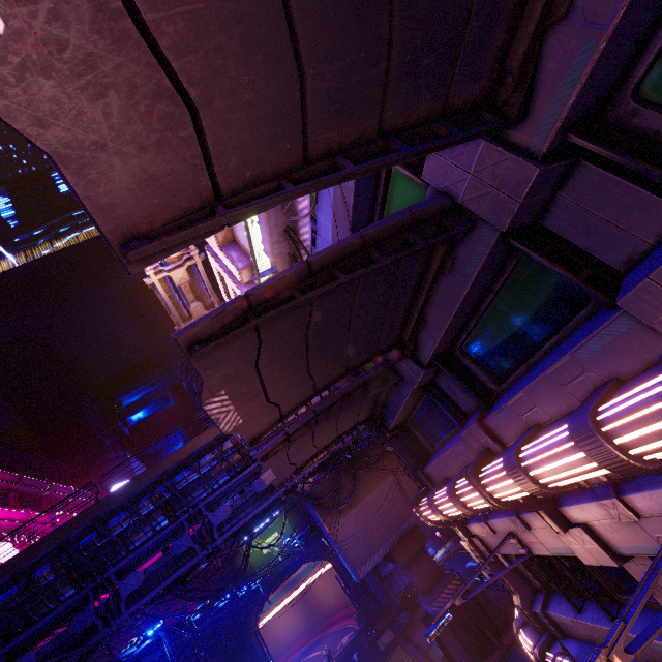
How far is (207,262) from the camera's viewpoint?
72.4m

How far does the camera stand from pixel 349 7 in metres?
2.24

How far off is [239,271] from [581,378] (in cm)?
931

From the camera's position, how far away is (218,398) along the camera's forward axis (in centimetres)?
457

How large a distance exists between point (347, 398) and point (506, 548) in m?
6.28

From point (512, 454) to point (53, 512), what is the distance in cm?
5494

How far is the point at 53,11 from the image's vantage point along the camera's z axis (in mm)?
1452

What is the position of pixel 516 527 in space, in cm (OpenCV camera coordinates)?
(447, 472, 796)

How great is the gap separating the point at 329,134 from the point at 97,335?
80531mm

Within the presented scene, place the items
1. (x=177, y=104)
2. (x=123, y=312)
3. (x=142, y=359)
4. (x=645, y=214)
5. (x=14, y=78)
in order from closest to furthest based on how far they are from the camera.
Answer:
(x=14, y=78)
(x=177, y=104)
(x=645, y=214)
(x=123, y=312)
(x=142, y=359)

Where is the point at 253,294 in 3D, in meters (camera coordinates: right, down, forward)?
(-0.85, -0.40, 3.64)

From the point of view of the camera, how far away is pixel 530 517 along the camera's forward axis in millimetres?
7473

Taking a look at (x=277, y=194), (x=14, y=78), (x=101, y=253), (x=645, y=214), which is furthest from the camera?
(x=101, y=253)

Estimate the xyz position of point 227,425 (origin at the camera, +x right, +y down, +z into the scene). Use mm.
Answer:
(-1661, 1512, 5289)

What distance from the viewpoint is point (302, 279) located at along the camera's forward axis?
4027 mm

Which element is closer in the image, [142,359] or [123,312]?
[123,312]

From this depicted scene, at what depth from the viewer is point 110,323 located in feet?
222

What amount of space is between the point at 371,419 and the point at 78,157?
11.3m

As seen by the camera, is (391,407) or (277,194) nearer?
(277,194)

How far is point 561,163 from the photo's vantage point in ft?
12.2

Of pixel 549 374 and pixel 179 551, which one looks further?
pixel 179 551

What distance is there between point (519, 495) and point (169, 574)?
1929 cm

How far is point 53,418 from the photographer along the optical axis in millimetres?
59688
